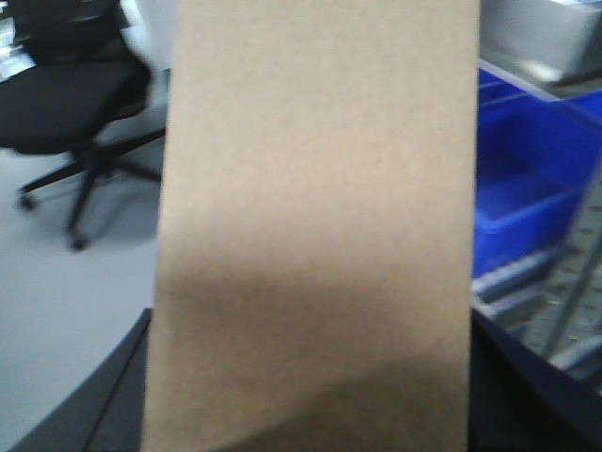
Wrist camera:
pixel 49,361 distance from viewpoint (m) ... 1.26
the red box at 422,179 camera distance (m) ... red box not visible
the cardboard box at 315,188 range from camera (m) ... 0.08
